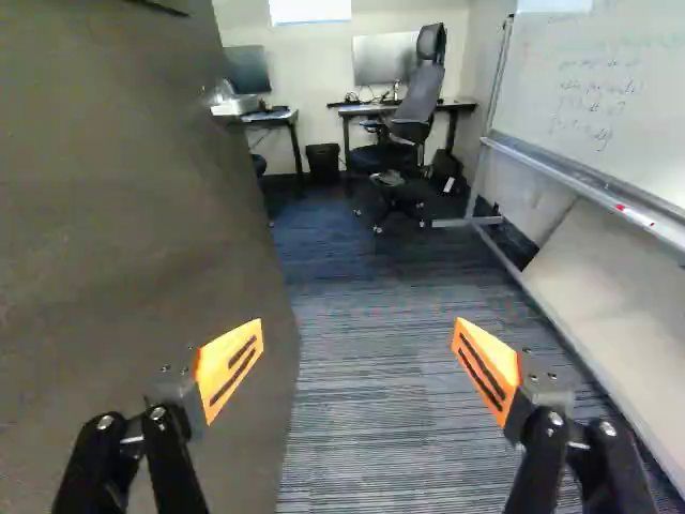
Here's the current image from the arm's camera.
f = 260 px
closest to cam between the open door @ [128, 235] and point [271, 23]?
the open door @ [128, 235]
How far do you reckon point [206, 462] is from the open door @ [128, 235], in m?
about 0.40 metres
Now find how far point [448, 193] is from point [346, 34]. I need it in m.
about 1.72 metres
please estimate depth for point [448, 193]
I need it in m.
about 2.55 metres
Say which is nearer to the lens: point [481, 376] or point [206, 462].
point [481, 376]
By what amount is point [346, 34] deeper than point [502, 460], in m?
about 1.44 metres
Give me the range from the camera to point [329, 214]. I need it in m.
about 2.32 metres
